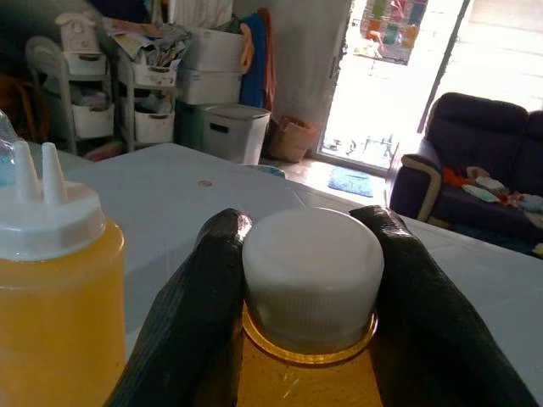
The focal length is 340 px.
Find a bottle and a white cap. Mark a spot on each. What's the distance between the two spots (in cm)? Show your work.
Bottle: pixel (61, 249), depth: about 11.8 cm
White cap: pixel (52, 218), depth: about 11.7 cm
Offset across the image: about 1.1 cm
Depth offset = 11.8 - 11.7 = 0.1 cm
Total distance = sqrt(offset across the image^2 + depth offset^2) = sqrt(1.1^2 + 0.1^2) = 1.1 cm
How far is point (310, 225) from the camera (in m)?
0.072
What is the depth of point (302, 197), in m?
0.575
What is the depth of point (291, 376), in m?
0.067
